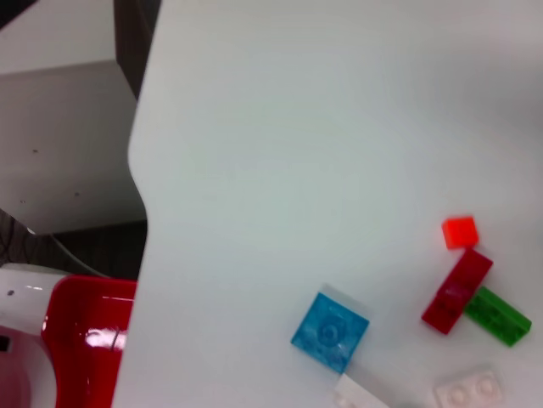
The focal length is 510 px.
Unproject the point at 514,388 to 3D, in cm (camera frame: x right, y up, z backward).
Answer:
(12.5, -9.6, -27.3)

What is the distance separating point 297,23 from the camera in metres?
0.366

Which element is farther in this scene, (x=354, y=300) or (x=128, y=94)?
(x=128, y=94)

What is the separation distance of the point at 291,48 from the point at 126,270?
0.856 meters

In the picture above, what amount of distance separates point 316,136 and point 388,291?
0.107 meters

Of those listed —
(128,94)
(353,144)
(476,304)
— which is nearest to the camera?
(476,304)

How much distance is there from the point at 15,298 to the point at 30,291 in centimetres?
2.2

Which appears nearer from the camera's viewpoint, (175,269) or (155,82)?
(175,269)

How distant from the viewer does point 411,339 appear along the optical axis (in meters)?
0.282

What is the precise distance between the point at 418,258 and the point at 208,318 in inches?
4.93

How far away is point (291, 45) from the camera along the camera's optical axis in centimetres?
36.0

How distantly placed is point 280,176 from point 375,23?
0.445ft

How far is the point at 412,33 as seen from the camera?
359 millimetres

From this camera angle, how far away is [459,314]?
0.916ft

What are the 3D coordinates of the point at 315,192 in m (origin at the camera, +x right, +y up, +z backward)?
(0.024, 0.009, -0.315)

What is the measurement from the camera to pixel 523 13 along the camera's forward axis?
1.186 ft

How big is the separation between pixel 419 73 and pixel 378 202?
0.329 ft

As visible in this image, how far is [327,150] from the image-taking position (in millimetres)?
325

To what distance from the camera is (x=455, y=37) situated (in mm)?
356

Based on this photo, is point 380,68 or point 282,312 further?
point 380,68

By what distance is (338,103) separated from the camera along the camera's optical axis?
33.9 centimetres

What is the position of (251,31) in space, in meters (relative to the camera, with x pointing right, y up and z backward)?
(-0.018, 0.124, -0.365)

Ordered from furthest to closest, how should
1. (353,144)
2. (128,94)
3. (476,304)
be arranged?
(128,94), (353,144), (476,304)
